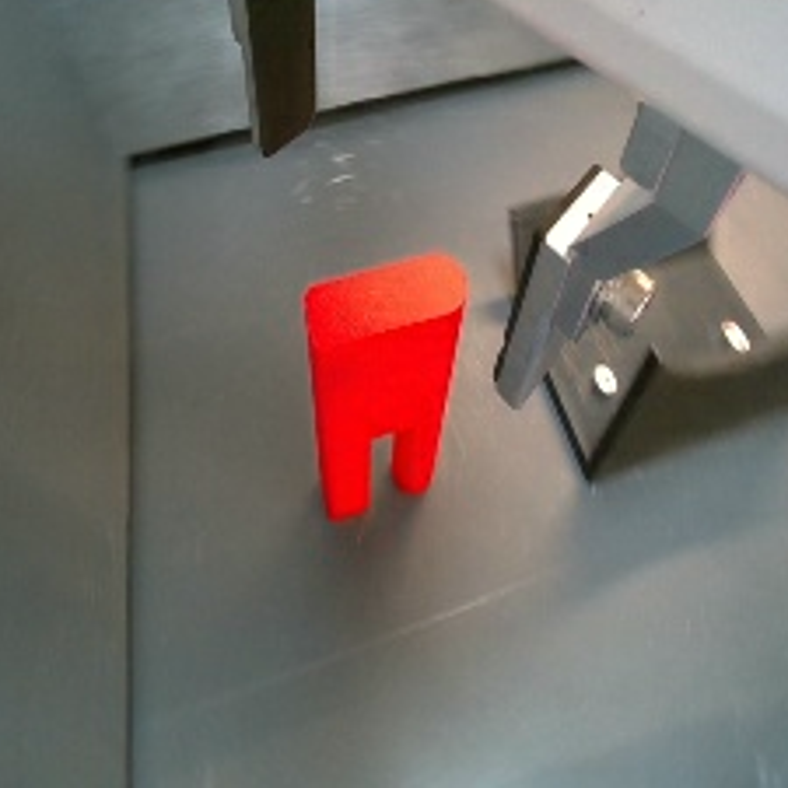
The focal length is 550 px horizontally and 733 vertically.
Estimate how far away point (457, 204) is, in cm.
33.8
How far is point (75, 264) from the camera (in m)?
0.28
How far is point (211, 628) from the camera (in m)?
0.23
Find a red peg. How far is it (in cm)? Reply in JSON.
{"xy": [379, 341], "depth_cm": 17.3}
